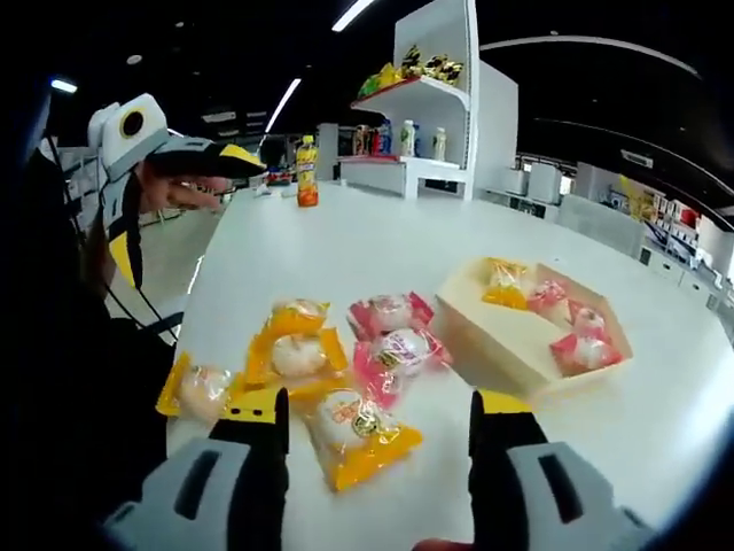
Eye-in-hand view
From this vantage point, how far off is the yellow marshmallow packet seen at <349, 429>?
10.1 centimetres

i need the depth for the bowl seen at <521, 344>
17.5 centimetres

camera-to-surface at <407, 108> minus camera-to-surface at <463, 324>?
93.8 centimetres

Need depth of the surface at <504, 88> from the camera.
216.1 centimetres

